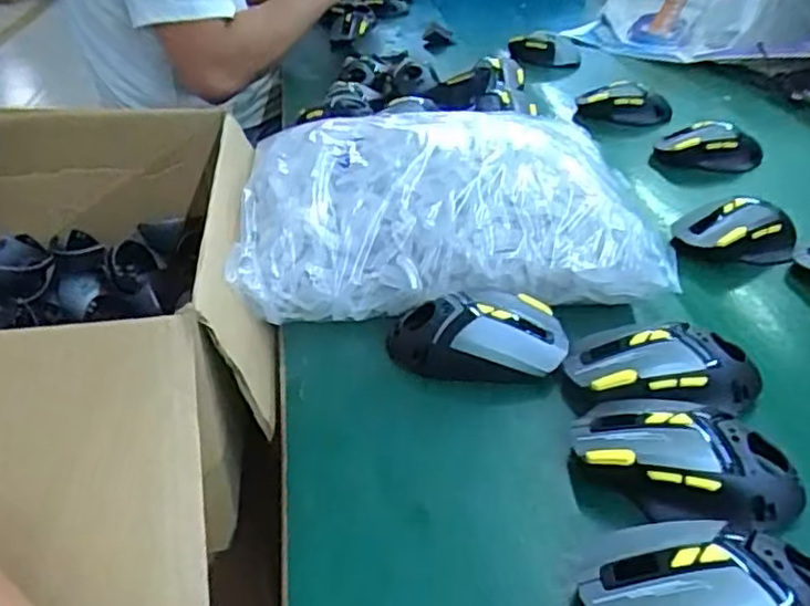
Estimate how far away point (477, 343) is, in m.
0.46
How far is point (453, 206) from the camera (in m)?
0.53
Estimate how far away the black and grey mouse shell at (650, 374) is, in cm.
45.0
